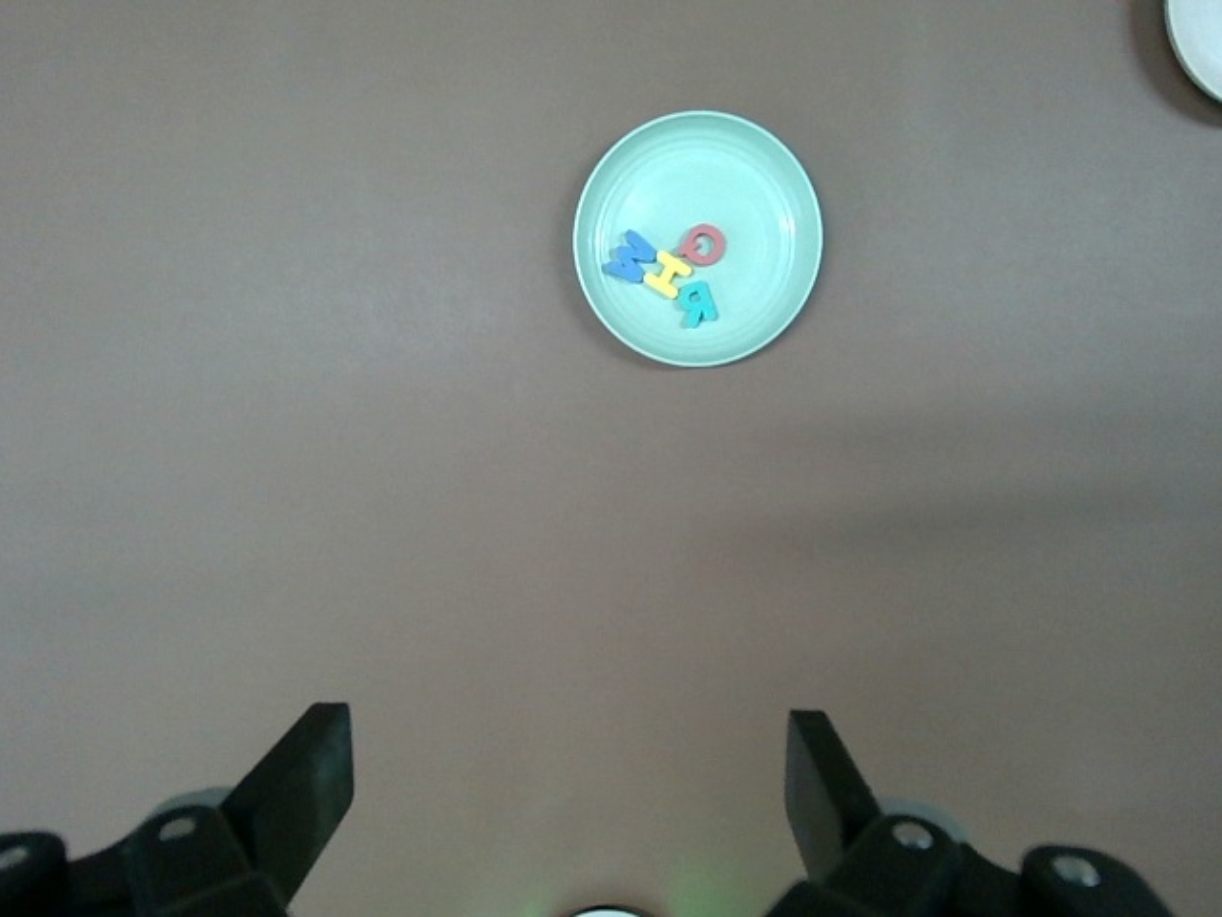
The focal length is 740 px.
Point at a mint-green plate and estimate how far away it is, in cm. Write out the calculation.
Location: (684, 170)
Edge pixels: (697, 111), (697, 365)
Apparent size = 365 - 111 = 254 px
True size ~ 19.9 cm
Distance from the camera = focal length * true size / apparent size = 740 * 19.9 / 254 = 58.0 cm
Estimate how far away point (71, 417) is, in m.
0.649
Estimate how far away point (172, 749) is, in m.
0.698
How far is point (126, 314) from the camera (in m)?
0.634
